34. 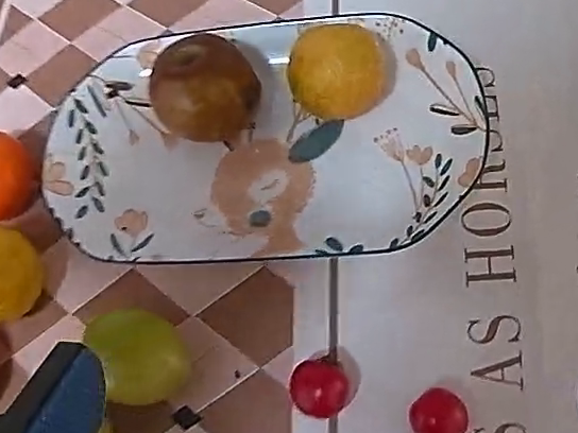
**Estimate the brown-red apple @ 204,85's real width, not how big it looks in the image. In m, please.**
0.066 meters

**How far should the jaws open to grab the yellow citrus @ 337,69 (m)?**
0.063 meters

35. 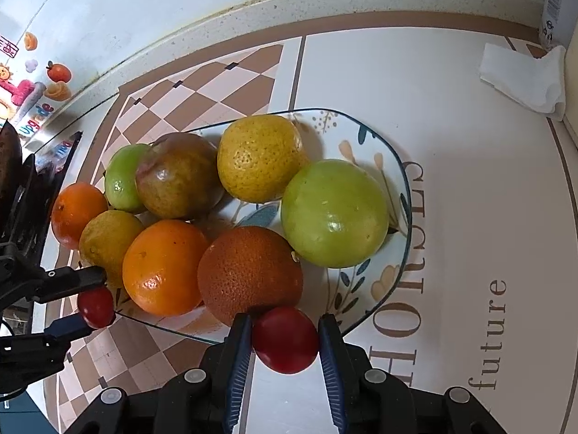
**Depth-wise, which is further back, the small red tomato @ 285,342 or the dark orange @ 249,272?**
the dark orange

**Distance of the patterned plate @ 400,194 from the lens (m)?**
0.140 meters

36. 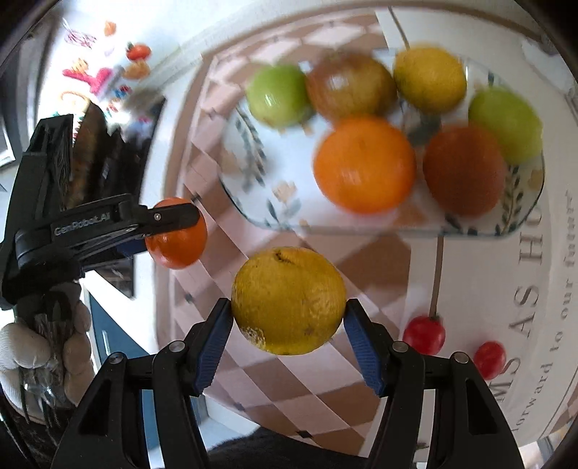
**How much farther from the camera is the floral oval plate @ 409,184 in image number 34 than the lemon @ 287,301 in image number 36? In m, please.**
0.290 meters

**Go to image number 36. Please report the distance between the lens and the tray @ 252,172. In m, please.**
0.189 meters

